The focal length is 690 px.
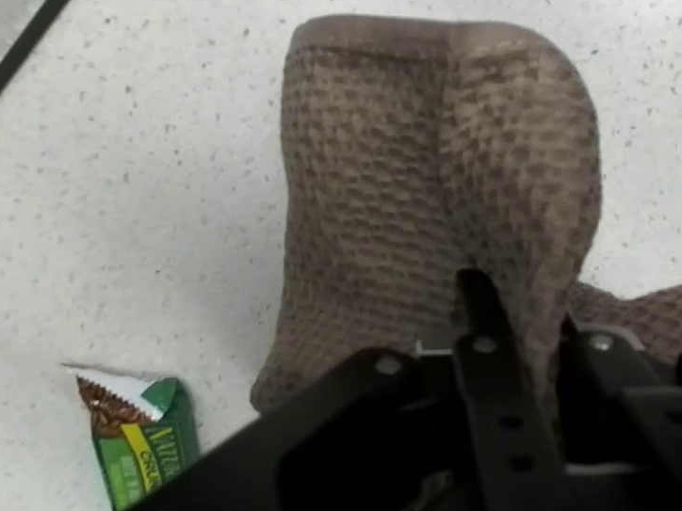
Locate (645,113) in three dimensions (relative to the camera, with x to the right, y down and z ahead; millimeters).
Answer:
(126, -59, 276)

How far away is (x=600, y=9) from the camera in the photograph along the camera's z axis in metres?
0.26

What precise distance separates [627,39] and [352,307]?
0.17 m

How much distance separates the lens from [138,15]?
0.28 m

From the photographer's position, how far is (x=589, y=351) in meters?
0.12

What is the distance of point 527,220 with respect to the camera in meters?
0.14

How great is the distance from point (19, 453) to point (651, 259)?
31.5 cm

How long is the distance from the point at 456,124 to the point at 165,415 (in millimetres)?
217

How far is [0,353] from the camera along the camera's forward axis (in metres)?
0.33

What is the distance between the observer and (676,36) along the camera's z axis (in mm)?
265

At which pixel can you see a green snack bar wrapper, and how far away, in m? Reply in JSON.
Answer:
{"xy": [147, 441], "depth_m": 0.319}

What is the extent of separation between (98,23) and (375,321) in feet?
0.60

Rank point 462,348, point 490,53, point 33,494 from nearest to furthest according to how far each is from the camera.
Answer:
point 462,348
point 490,53
point 33,494

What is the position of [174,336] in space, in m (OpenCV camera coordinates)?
(-0.076, 0.037, 0.323)

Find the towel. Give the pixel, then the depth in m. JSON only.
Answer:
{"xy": [367, 166], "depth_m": 0.167}

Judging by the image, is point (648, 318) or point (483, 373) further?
point (648, 318)

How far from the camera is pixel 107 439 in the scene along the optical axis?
1.048 ft

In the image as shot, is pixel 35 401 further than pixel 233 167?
Yes

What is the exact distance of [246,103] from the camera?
11.19 inches
